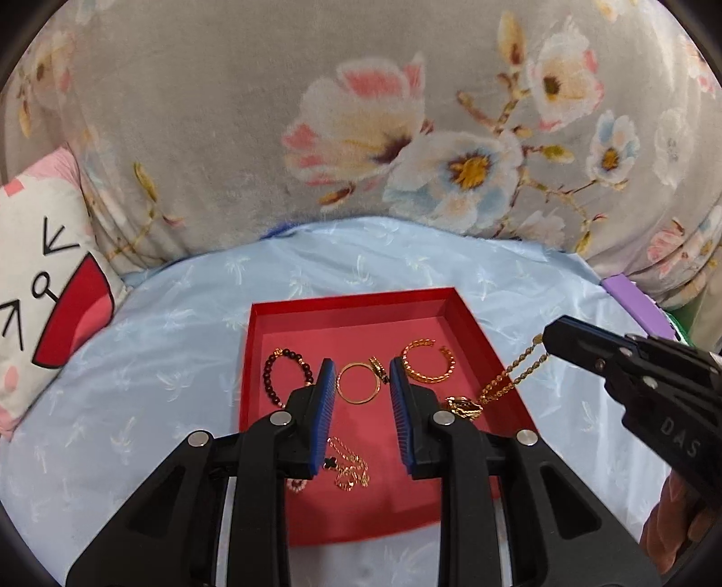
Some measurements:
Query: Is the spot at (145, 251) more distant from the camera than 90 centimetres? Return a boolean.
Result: false
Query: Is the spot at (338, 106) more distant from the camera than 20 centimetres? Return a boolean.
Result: true
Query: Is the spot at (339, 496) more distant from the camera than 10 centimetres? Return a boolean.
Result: true
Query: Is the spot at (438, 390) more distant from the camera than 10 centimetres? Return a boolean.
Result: true
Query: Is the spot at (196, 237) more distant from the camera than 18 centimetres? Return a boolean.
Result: true
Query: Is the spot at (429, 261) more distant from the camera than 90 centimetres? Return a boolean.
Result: false
